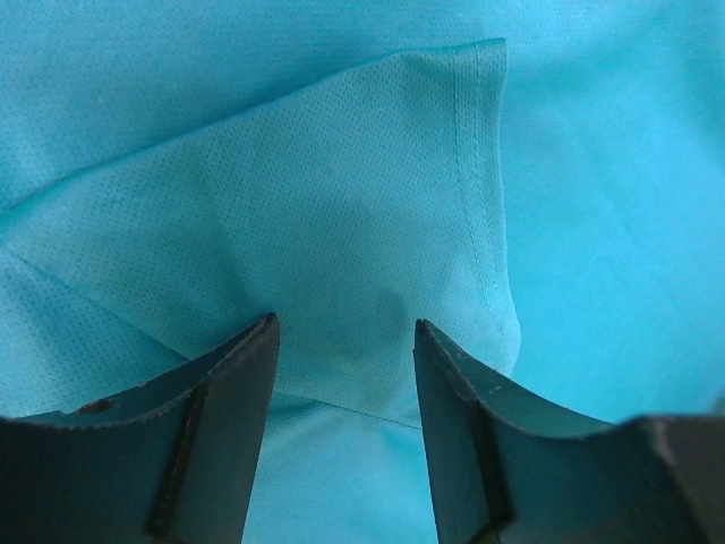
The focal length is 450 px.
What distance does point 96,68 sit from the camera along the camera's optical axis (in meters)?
0.10

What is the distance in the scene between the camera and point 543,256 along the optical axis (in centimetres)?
19.6

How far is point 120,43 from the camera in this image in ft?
0.34

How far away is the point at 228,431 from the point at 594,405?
0.25 m

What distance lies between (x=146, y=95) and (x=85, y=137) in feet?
0.06

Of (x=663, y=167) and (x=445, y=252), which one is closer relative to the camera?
(x=445, y=252)

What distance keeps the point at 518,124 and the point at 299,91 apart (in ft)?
0.27

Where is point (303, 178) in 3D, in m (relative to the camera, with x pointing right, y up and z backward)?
(-0.018, 0.029, -0.135)

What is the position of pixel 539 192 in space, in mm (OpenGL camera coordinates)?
(72, 33, -179)

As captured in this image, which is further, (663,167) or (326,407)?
(663,167)

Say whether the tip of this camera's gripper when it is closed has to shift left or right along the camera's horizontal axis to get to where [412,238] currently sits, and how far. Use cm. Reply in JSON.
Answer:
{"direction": "right", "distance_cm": 2.4}

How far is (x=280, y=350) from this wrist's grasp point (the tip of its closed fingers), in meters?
0.03

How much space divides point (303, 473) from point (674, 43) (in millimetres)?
235

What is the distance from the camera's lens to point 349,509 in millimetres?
207

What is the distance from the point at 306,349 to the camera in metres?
0.16

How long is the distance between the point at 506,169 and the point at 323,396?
0.367 ft

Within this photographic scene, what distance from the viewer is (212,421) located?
0.09 m

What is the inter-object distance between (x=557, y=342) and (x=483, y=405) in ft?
0.56

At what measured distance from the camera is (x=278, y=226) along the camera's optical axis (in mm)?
138

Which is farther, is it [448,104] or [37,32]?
[448,104]

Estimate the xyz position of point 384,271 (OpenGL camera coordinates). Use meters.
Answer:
(0.008, 0.001, -0.158)

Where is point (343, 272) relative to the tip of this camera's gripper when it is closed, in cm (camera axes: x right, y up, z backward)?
(0.0, 1.8, -0.4)

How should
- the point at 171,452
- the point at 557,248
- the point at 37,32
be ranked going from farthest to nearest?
the point at 557,248 > the point at 37,32 > the point at 171,452

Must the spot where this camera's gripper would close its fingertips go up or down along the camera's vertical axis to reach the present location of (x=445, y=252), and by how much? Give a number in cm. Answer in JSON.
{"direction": "up", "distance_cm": 2.6}

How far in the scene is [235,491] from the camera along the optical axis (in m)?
0.11

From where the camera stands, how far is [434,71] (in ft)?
0.45

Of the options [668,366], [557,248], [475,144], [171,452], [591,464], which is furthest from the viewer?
[668,366]
